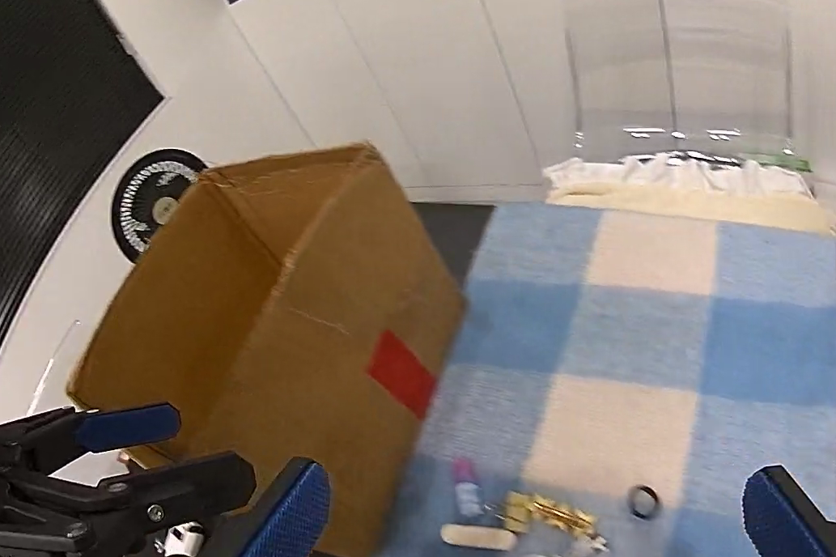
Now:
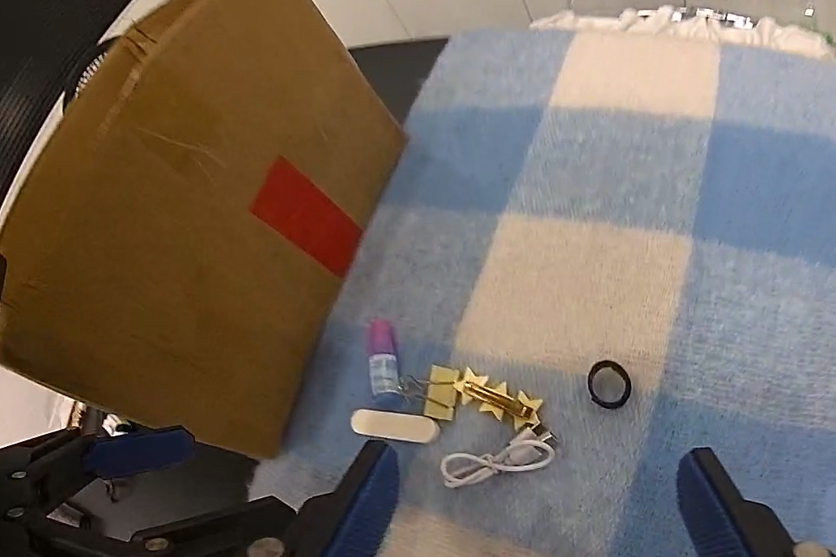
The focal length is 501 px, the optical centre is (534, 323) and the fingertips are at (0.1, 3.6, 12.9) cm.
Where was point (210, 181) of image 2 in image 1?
[338, 348]
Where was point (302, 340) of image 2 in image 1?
[394, 470]
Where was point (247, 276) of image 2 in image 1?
[362, 423]
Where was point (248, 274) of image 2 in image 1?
[362, 421]
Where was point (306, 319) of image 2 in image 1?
[398, 454]
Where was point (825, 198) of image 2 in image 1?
[798, 356]
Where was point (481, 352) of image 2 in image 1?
[545, 481]
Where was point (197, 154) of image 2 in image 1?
[331, 328]
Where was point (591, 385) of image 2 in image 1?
[631, 503]
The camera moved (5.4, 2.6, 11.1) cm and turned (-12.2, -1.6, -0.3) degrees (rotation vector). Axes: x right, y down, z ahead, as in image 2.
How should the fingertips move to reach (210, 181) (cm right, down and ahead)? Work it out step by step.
In image 1: (338, 348)
Lens distortion: too large to triangulate
Estimated depth: about 23.2 cm
Right of the camera: about -18.4 cm
Down from the camera: about -8.0 cm
Offset = (right, down, depth) - fingertips = (-18.4, -8.0, 23.2) - (0.1, 3.6, 12.9) = (-18.5, -11.6, 10.3) cm
Between the fingers? no
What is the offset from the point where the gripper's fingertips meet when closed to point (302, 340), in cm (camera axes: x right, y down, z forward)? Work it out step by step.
In image 1: (394, 470)
Lens distortion: too large to triangulate
Estimated depth: about 33.0 cm
Right of the camera: about -16.6 cm
Down from the camera: about 1.2 cm
Offset = (right, down, depth) - fingertips = (-16.6, 1.2, 33.0) - (0.1, 3.6, 12.9) = (-16.7, -2.4, 20.1) cm
Between the fingers? no
